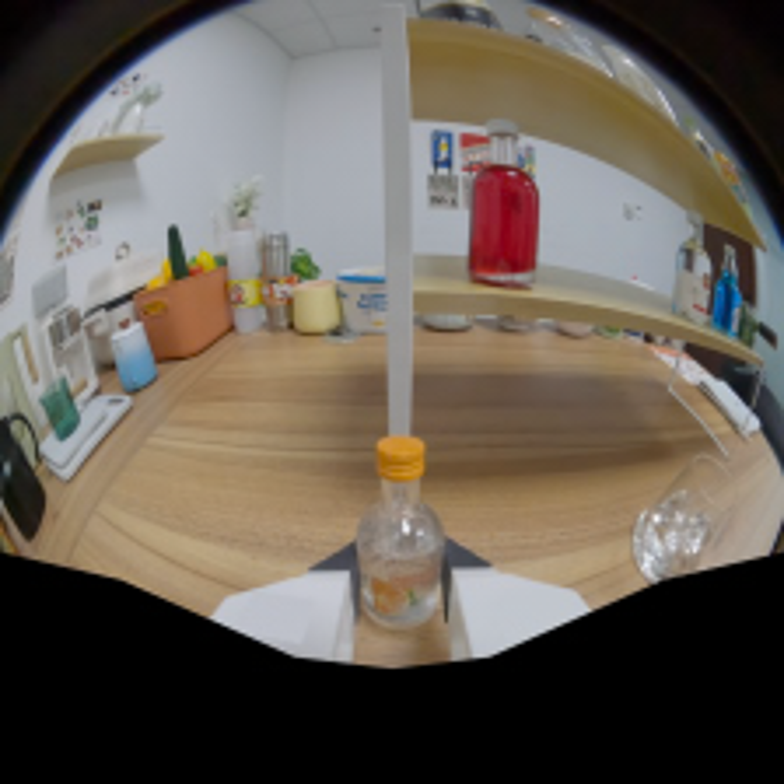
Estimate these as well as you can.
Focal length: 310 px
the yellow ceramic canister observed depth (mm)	526
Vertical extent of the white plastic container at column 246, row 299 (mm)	204
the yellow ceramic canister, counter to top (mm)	92
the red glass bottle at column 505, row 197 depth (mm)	118
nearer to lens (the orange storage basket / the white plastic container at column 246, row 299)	orange storage basket
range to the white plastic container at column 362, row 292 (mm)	492
